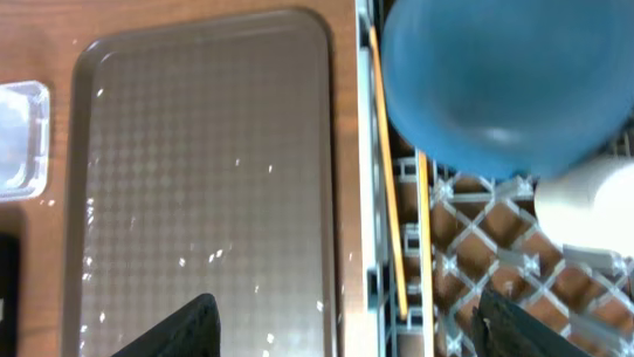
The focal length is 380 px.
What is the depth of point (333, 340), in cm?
35.4
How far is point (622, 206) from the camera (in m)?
0.228
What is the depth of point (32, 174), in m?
0.442
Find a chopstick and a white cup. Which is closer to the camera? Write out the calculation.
Chopstick: pixel (373, 34), depth: about 29.1 cm
White cup: pixel (618, 206), depth: about 22.9 cm
Comparison: 22.9 < 29.1
Closer to the camera: white cup
